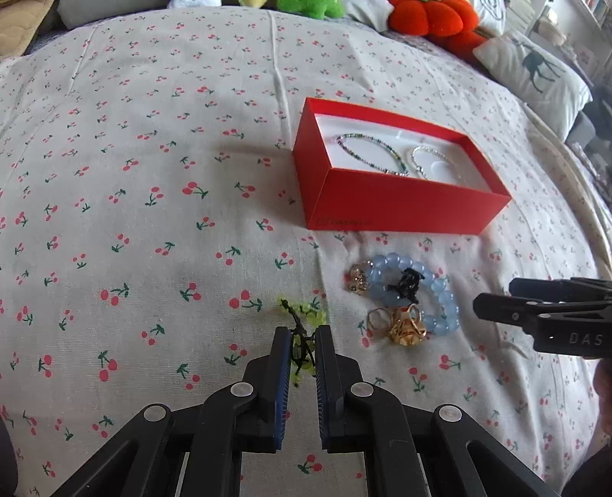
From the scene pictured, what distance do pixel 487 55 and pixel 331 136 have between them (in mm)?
818

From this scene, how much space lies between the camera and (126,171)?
0.586 ft

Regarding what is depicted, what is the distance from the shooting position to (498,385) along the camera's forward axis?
160 mm

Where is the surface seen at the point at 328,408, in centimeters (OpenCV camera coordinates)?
(0.6, 4.3, 7.2)

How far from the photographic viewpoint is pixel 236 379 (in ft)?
0.45

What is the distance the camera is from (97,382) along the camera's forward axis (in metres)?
0.11

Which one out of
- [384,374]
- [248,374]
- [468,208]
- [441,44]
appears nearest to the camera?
[248,374]

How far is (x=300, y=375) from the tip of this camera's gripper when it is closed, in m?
0.03

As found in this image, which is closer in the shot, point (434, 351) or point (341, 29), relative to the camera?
point (434, 351)

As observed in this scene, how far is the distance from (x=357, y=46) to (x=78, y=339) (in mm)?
514

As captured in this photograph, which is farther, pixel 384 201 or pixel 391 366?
pixel 384 201

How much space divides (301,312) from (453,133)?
23.3 cm

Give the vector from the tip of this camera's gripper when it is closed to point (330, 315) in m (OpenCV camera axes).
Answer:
(0.015, 0.001, 0.038)

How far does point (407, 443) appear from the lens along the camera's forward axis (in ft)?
0.18

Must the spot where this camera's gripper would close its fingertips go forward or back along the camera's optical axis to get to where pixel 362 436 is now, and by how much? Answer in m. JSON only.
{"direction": "back", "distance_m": 0.066}

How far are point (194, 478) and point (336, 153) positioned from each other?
0.668 ft

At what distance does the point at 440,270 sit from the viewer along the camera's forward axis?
0.21m

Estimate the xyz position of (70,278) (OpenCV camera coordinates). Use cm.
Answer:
(-15.0, 1.4, 13.3)

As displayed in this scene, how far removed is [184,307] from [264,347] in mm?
50

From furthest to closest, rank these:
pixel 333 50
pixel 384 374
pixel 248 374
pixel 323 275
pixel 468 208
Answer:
pixel 333 50 > pixel 468 208 > pixel 323 275 > pixel 384 374 > pixel 248 374

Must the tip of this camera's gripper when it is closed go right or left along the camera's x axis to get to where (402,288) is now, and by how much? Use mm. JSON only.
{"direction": "right", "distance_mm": 67}

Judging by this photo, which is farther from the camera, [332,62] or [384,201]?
[332,62]

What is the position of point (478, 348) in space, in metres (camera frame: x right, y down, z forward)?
(0.132, 0.069, 0.178)

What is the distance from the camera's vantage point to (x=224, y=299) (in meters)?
0.16

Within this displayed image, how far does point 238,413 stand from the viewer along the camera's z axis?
68 millimetres

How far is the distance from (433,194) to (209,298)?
16.4cm

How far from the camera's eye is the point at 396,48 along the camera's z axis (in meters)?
0.41
